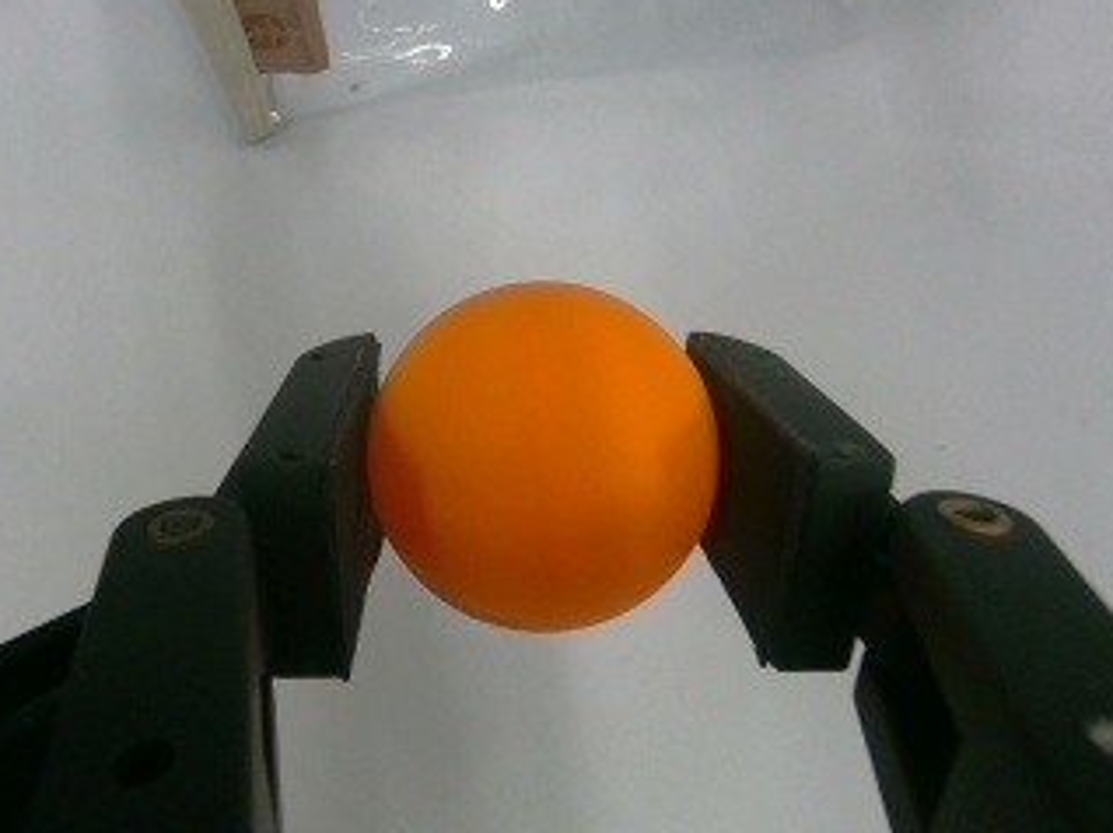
The orange ball has a width of 42 mm.
From the viewpoint of this photo, the orange ball is 84 mm away.
